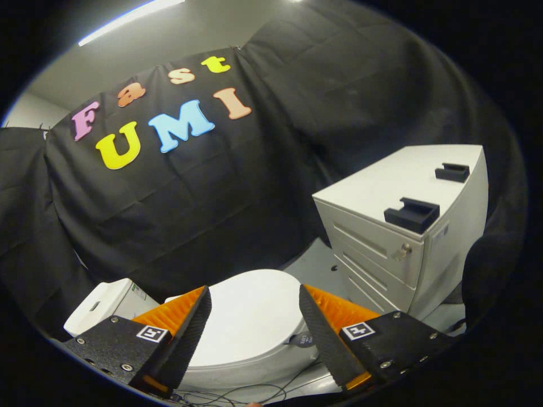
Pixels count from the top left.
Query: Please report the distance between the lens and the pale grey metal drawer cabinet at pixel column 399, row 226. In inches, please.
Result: Estimated at 8.3 inches.
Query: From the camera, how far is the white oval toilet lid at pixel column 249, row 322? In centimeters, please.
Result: About 31.1 centimeters from the camera.
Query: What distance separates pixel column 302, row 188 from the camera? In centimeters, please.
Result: I'd estimate 128.7 centimeters.
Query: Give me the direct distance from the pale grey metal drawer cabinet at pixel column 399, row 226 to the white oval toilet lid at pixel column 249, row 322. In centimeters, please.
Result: 35.0 centimeters or so.
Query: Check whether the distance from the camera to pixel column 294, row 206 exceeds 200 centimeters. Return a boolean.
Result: false
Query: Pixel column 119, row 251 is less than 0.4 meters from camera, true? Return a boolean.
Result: false
